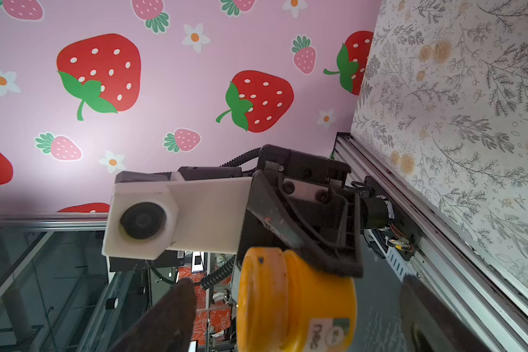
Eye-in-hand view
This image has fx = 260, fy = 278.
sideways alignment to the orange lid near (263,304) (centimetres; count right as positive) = -1.1
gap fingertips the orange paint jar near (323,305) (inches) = 0.4
